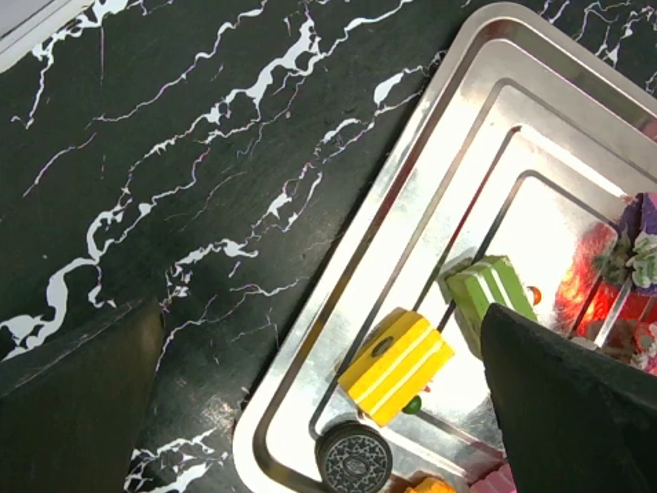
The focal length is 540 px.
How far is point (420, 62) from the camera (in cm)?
34.6
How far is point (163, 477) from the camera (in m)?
0.322
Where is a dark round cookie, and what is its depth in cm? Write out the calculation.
Location: (354, 459)
Endpoints: (317, 461), (391, 461)
Apparent size = 391 - 317 = 74 px
True size ~ 4.6 cm
Depth = focal length * true size / apparent size = 540 * 4.6 / 74 = 33.6 cm
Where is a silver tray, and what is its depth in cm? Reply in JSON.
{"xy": [525, 145], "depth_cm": 35.8}
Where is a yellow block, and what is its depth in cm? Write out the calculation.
Location: (394, 366)
Endpoints: (357, 404), (433, 328)
Apparent size = sqrt((433 - 357)**2 + (404 - 328)**2) = 107 px
True size ~ 6.3 cm
Depth = focal length * true size / apparent size = 540 * 6.3 / 107 = 31.8 cm
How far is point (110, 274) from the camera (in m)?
0.316
